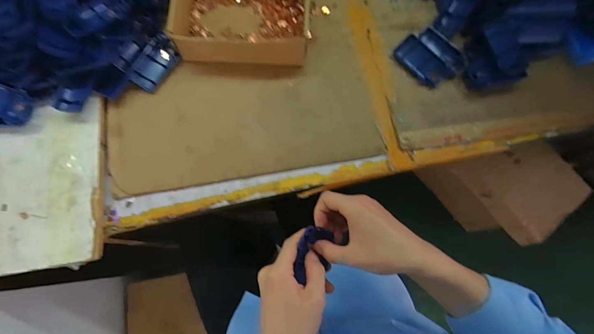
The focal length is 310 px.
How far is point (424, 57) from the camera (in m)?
0.514
